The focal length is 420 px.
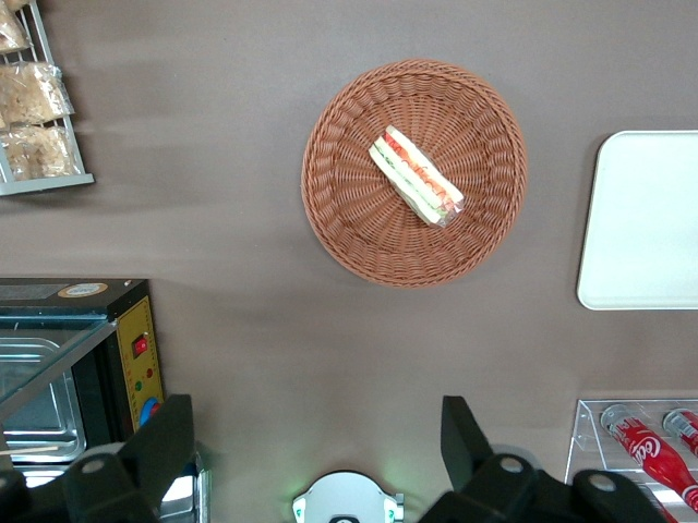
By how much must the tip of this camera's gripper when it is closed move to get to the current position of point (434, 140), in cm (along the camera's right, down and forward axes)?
(12.3, -22.4, 40.5)

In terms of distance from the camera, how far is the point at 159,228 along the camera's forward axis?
0.625 meters

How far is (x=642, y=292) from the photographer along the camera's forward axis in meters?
0.650

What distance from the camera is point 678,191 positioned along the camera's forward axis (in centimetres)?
60.8

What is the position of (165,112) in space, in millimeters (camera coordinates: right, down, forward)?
(-257, -213, 579)

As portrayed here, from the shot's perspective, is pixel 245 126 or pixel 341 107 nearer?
pixel 341 107

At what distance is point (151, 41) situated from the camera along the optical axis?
555 mm

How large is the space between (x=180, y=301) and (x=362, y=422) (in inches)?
14.21

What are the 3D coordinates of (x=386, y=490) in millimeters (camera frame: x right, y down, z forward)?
(63, 406, 764)

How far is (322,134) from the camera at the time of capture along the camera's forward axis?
1.787ft

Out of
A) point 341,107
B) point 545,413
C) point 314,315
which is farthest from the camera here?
point 545,413

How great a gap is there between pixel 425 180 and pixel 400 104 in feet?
0.426

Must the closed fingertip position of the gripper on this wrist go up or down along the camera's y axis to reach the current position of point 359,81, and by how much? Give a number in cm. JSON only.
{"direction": "up", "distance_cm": 28.1}

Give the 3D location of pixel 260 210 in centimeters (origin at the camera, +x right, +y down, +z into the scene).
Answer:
(-13.4, -8.2, 61.8)

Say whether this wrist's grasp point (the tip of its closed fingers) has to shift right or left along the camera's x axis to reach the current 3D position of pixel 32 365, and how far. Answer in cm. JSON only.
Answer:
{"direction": "left", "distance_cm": 33.9}

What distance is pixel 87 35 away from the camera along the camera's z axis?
1.813ft

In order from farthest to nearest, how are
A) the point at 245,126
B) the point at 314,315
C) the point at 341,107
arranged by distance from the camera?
the point at 314,315 > the point at 245,126 > the point at 341,107

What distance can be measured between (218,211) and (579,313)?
1.892ft

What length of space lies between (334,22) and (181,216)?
1.120 ft

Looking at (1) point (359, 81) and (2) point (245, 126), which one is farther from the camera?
(2) point (245, 126)

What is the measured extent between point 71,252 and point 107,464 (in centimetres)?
64.7

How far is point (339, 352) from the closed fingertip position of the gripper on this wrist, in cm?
52.7

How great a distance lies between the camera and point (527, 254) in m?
0.637

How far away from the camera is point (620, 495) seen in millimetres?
91

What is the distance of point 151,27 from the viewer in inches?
21.64

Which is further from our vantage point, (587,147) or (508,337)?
(508,337)

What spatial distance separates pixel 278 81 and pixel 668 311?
0.684 metres
